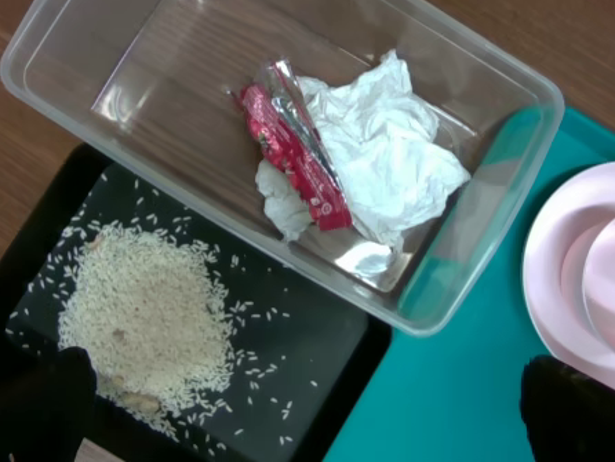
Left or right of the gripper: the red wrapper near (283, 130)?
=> Left, as far as I can tell.
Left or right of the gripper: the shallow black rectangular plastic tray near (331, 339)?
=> Right, as far as I can tell.
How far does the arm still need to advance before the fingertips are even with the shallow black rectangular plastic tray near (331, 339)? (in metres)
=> I'd say 0.210 m.
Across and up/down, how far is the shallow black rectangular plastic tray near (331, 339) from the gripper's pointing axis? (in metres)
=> You'd move 0.017 m to the right and 0.178 m down.
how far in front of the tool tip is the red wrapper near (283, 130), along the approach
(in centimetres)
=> 24.7 cm ahead.
